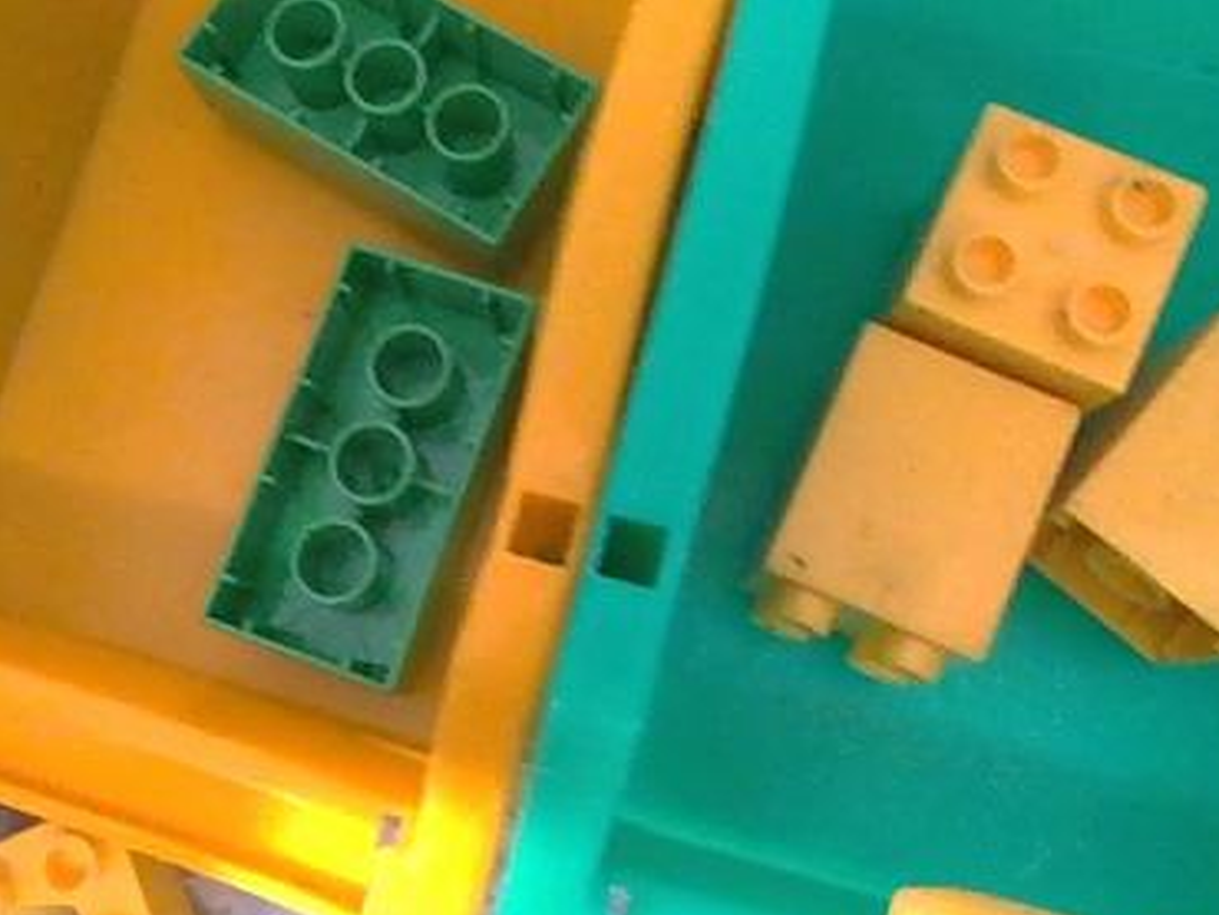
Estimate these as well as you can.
Q1. If you had to point to where the green brick at [414, 358] isn't, would you point left or right of centre?
A1. Right

Q2. After flipping this image so top swaps with bottom, is the green brick at [414, 358] on the right or left?
A2. Left

